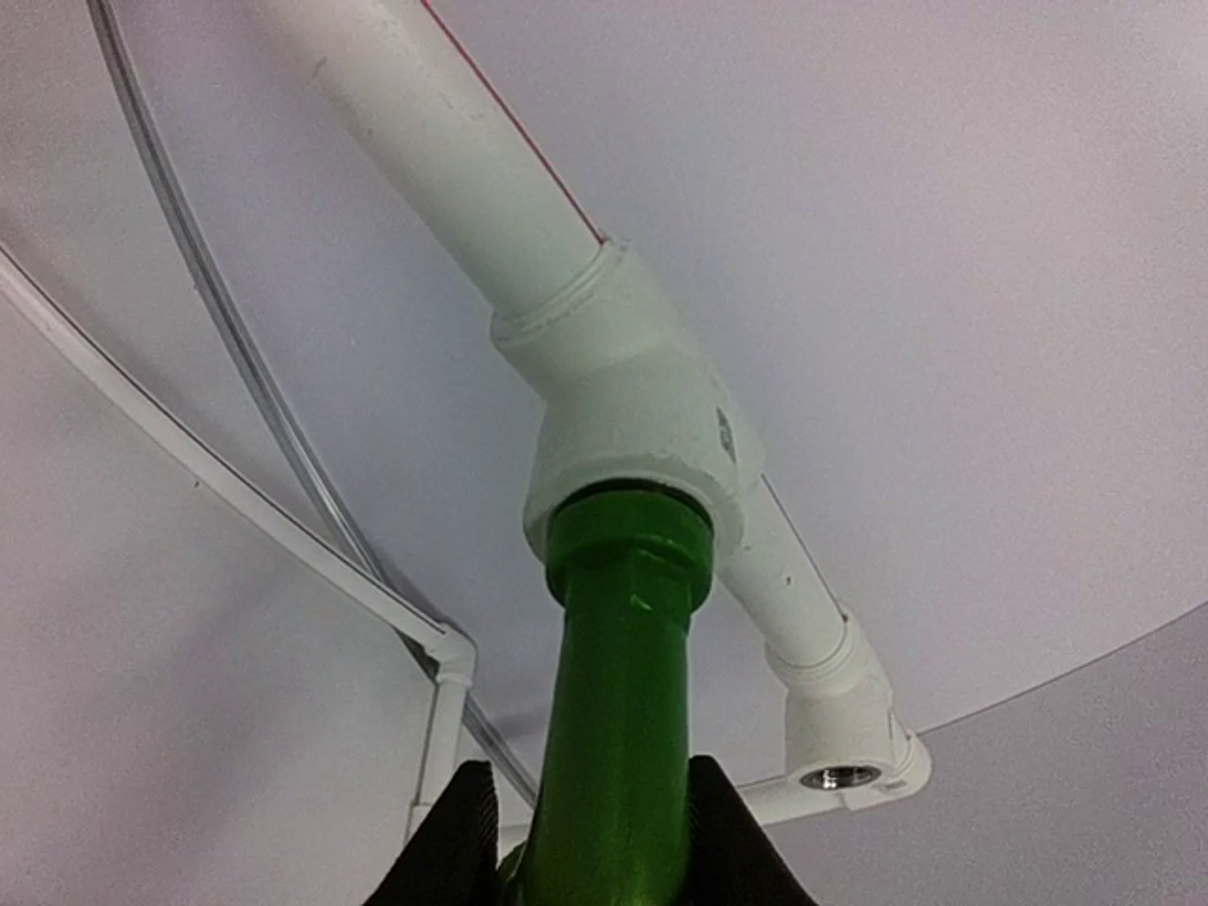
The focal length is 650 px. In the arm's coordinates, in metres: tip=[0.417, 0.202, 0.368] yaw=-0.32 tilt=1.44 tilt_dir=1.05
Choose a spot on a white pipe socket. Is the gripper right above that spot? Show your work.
White pipe socket: at (633, 425)
Spot straight below the gripper: (37, 829)
Offset right in the picture ≈ -0.026 m (measured parallel to the ground, though from here the point appears right of the landing spot)
Offset up in the picture ≈ 0.046 m
Picture right, in the arm's axes = (cos(yaw), sin(yaw)) = (cos(-0.32), sin(-0.32)) = (0.949, -0.315)
Picture up, in the arm's axes = (-sin(yaw), cos(yaw)) = (0.315, 0.949)
Move = offset right · picture right + offset up · picture up = -0.026 · (0.949, -0.315) + 0.046 · (0.315, 0.949) = (-0.010, 0.052) m
Goal = tip + move = (0.417, 0.202) + (-0.010, 0.052) = (0.407, 0.254) m
Length of the move = √((-0.010)² + 0.052²) = 0.053 m
Lined up (within 0.02 m)? 0.053 ≥ 0.02, so no
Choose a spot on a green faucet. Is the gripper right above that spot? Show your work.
Green faucet: at (614, 718)
Spot straight below the gripper: (37, 829)
Offset right in the picture ≈ -0.019 m (measured parallel to the ground, though from here the point appears right of the landing spot)
Offset up in the picture ≈ 0.000 m
Picture right, in the arm's axes = (cos(yaw), sin(yaw)) = (cos(-0.32), sin(-0.32)) = (0.949, -0.315)
Picture up, in the arm's axes = (-sin(yaw), cos(yaw)) = (0.315, 0.949)
Move = offset right · picture right + offset up · picture up = -0.019 · (0.949, -0.315) + 0.000 · (0.315, 0.949) = (-0.018, 0.006) m
Goal = tip + move = (0.417, 0.202) + (-0.018, 0.006) = (0.399, 0.208) m
Length of the move = √((-0.018)² + 0.006²) = 0.019 m
Lined up (within 0.02 m)? 0.019 < 0.02, so yes
